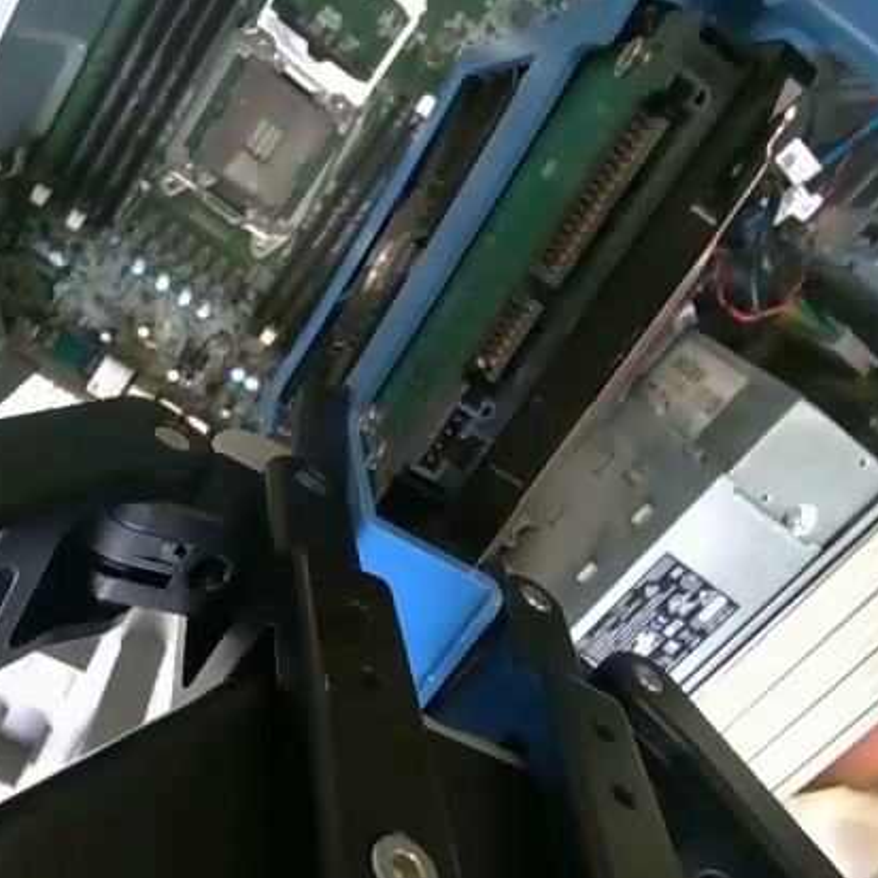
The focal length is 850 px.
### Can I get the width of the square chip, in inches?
2.1

